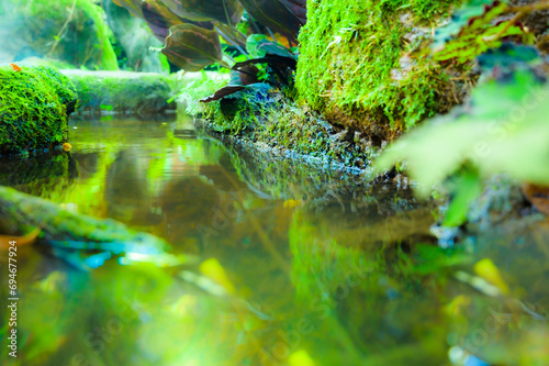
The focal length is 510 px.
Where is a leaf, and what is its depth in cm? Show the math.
Position in the image: (235, 89)
Opposite edges: (200, 100), (269, 85)
Size in the image = sqrt((269 - 200)^2 + (100 - 85)^2) = 71 px
Actual size ≈ 15.3 cm
Depth = focal length * actual size / size in the image = 510 * 15.3 / 71 = 109.9 cm
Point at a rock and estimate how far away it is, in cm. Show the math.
Position in the image: (122, 91)
Opposite edges: (63, 73), (170, 96)
Size in the image = sqrt((170 - 63)^2 + (96 - 73)^2) = 109 px
Actual size ≈ 39.8 cm
Depth = focal length * actual size / size in the image = 510 * 39.8 / 109 = 186.2 cm
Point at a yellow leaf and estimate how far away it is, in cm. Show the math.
Position in the image: (216, 274)
Opposite edges: (202, 262), (234, 291)
Size in the image = sqrt((234 - 202)^2 + (291 - 262)^2) = 43 px
Actual size ≈ 4.3 cm
Depth = focal length * actual size / size in the image = 510 * 4.3 / 43 = 51.0 cm
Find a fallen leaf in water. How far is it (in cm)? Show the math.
Position in the image: (491, 274)
Opposite edges: (478, 262), (508, 292)
Size in the image = sqrt((508 - 478)^2 + (292 - 262)^2) = 42 px
Actual size ≈ 4.2 cm
Depth = focal length * actual size / size in the image = 510 * 4.2 / 42 = 51.0 cm
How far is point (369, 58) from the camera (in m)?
0.724
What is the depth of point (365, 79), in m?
0.732
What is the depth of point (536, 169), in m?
0.393
